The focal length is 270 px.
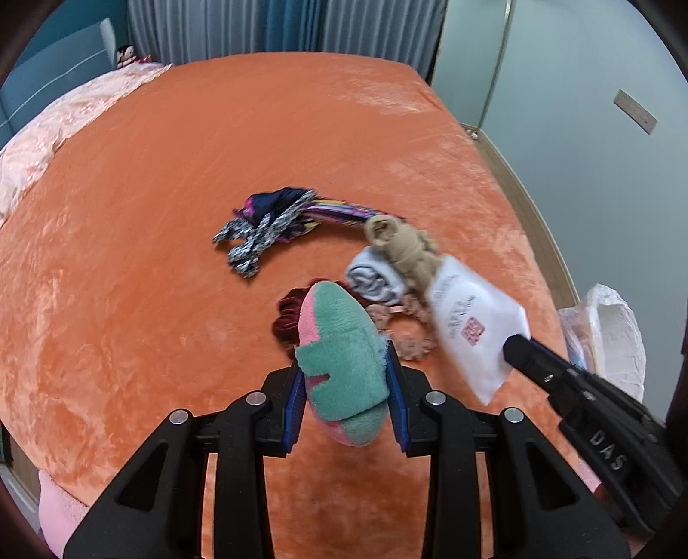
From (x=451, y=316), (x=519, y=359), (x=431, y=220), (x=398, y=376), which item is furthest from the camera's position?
(x=431, y=220)

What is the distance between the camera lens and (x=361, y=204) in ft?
1.173

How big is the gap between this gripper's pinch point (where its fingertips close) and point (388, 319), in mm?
143

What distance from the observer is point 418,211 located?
14.25 inches

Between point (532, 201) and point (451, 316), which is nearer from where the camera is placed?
point (451, 316)

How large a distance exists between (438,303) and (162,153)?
56.6 centimetres

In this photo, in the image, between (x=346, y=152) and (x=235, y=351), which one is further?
(x=346, y=152)

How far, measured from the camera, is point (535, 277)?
32.9cm

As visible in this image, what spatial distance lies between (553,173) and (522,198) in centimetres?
28.4

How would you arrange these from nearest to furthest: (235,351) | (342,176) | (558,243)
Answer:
1. (235,351)
2. (342,176)
3. (558,243)

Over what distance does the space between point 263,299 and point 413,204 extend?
0.251 m

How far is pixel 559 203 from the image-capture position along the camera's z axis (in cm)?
100.4

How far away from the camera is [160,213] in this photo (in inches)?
12.41

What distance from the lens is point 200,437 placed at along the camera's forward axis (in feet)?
0.208

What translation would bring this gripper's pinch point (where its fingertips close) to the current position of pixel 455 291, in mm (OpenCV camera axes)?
(82, -25, 53)

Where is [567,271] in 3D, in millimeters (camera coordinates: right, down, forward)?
(1095, -35, 960)

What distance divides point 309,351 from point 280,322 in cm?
14.1

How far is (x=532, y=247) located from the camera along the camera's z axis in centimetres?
110.2

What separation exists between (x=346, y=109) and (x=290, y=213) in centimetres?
42.7

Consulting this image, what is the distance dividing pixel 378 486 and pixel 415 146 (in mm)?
547

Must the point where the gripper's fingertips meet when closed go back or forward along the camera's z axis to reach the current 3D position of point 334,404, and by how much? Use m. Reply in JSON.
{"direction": "back", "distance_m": 0.039}

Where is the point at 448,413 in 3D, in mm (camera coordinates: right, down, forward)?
(32, 41, 69)

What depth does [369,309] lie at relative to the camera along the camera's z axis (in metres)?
0.255

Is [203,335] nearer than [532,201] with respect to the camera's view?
Yes

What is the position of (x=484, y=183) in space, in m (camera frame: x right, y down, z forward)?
(0.271, -0.185, 0.438)

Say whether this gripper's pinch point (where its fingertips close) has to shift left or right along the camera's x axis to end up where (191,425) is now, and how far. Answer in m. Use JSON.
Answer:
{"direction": "left", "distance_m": 0.048}

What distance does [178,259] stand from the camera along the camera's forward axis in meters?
0.277
